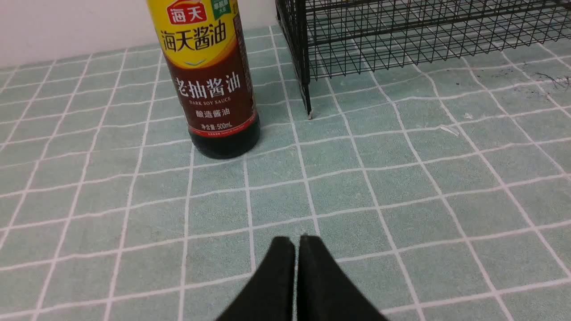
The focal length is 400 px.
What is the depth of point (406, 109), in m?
0.375
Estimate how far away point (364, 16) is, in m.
0.521
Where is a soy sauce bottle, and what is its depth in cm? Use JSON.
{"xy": [209, 88], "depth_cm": 29.4}
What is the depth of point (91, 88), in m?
0.453
